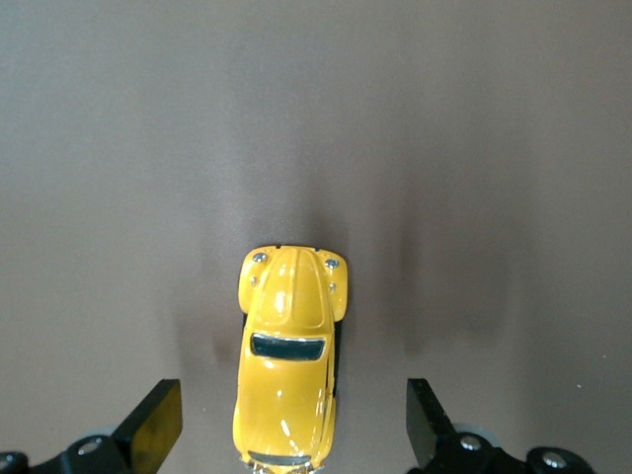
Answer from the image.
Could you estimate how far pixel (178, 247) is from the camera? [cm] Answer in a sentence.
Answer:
The image puts pixel (178, 247) at a depth of 17.9 centimeters.
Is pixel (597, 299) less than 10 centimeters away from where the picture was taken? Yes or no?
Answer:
No.
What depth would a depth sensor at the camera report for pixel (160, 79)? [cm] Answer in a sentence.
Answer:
The scene depth at pixel (160, 79) is 17.1 centimeters.
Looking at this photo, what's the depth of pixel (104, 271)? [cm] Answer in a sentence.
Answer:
Relative to the camera, pixel (104, 271) sits at a depth of 18.0 centimeters.
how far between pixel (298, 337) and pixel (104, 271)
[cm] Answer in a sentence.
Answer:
The direct distance between pixel (298, 337) and pixel (104, 271) works out to 10.0 centimeters.
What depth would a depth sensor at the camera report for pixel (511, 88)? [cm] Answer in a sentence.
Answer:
The scene depth at pixel (511, 88) is 17.0 centimeters.
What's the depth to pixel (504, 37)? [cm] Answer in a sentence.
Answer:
Relative to the camera, pixel (504, 37) sits at a depth of 16.8 centimeters.
